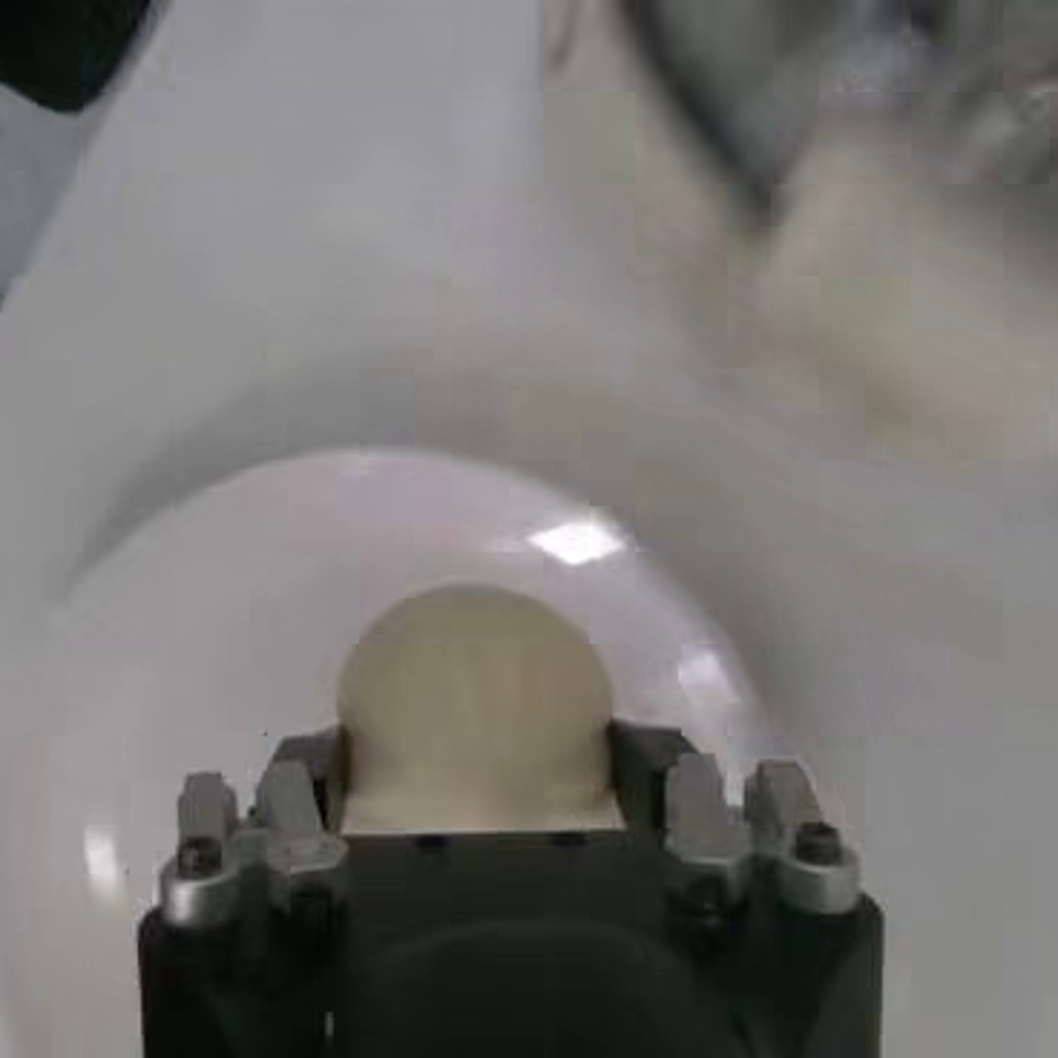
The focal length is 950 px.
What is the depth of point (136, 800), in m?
0.378
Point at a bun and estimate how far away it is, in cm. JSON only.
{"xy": [475, 705], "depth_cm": 22.4}
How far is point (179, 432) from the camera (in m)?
0.389
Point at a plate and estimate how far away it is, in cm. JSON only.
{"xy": [165, 748], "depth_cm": 37.9}
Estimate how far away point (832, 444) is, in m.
0.406
